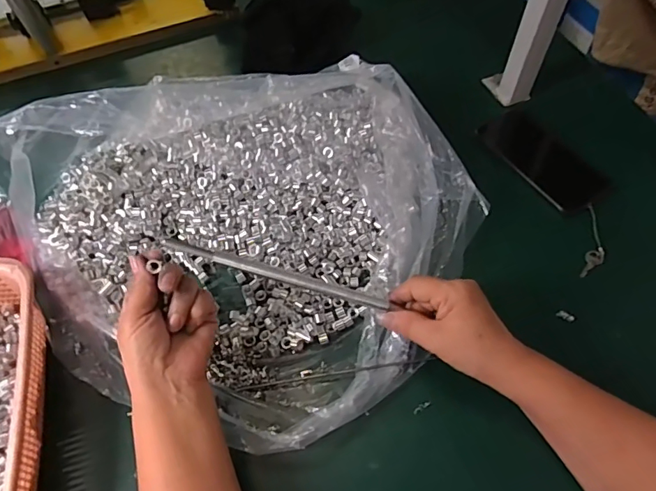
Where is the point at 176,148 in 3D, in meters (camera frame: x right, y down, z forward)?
(-0.186, -0.119, 0.572)

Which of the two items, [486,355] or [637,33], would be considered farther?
[637,33]

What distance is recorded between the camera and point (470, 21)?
0.792 m

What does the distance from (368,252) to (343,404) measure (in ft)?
0.537

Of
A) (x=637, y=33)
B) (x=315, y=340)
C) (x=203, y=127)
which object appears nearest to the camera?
(x=315, y=340)

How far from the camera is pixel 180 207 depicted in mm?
556

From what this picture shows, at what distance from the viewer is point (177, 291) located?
400mm

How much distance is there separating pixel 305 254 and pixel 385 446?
8.27 inches

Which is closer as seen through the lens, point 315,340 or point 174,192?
point 315,340

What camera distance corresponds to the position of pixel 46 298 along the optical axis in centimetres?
50.3

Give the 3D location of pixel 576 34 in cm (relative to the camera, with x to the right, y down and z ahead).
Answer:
(76.7, -65.2, 143.4)

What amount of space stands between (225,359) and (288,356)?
62 mm

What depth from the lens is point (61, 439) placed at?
438 millimetres

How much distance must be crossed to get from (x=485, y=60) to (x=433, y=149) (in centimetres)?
33.6

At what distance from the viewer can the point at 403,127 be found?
538mm

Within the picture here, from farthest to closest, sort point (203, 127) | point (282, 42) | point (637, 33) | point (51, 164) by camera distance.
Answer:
point (637, 33), point (282, 42), point (203, 127), point (51, 164)

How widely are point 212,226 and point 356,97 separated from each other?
0.817 feet

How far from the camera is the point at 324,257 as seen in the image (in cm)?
51.1

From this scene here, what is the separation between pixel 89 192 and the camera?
0.547 meters

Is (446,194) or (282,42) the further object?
(282,42)

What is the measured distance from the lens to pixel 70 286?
0.501 meters

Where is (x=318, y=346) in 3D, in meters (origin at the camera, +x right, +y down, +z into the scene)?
(-0.009, 0.101, 0.464)

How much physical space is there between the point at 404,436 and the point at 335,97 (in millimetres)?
418
